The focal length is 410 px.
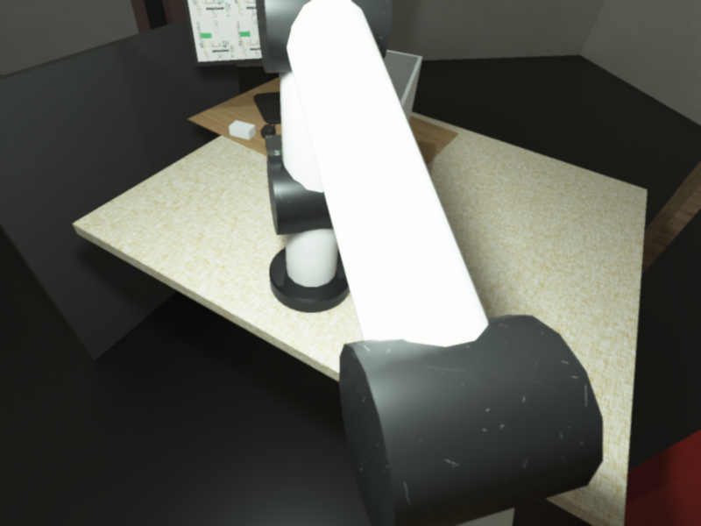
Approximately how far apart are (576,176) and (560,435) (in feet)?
3.290

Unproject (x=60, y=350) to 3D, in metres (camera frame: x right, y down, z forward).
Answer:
(-1.010, 0.304, 1.444)

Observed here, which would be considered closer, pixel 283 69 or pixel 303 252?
pixel 283 69

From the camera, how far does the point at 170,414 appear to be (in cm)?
132.4

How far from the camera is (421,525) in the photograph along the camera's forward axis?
0.670 ft

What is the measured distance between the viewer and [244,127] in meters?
1.026

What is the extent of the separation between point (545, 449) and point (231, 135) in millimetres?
1008

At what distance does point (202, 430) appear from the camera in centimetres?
129.7

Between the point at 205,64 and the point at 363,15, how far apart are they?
765 mm

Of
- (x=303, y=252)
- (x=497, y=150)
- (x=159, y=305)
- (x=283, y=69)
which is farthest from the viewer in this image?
(x=159, y=305)

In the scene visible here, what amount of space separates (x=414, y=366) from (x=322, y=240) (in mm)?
406

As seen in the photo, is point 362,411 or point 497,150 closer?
point 362,411

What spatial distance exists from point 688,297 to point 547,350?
7.186 ft

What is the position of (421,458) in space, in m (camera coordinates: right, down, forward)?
(0.034, 0.092, 0.194)

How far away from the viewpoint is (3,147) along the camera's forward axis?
920 millimetres

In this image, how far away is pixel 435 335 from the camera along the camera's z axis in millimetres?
237

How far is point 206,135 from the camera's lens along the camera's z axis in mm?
1455

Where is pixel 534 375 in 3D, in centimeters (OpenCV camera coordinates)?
(9.8, 6.0, 22.0)

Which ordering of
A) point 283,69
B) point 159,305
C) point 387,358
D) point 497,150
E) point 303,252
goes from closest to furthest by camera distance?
point 387,358
point 283,69
point 303,252
point 497,150
point 159,305

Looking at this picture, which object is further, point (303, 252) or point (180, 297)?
point (180, 297)

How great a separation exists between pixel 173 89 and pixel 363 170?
47.26 inches

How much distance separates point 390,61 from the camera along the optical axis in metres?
0.939

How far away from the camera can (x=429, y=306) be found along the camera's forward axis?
9.59 inches
